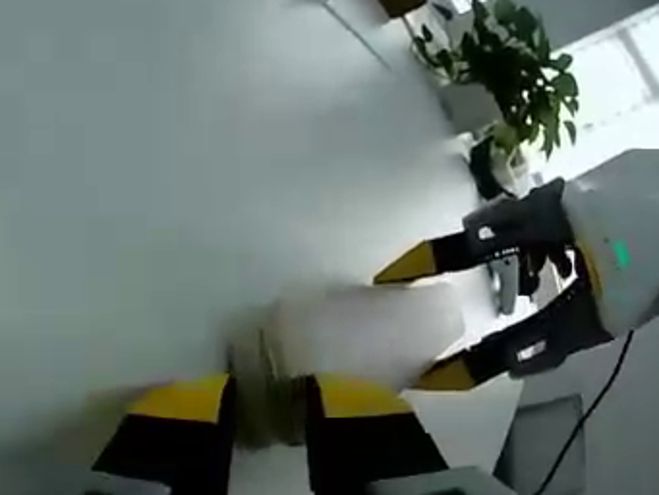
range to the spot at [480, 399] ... 42.4 cm
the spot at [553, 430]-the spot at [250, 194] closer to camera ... the spot at [250, 194]
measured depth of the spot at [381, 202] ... 33.2 cm
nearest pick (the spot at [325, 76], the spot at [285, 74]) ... the spot at [285, 74]
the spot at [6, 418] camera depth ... 7.6 cm
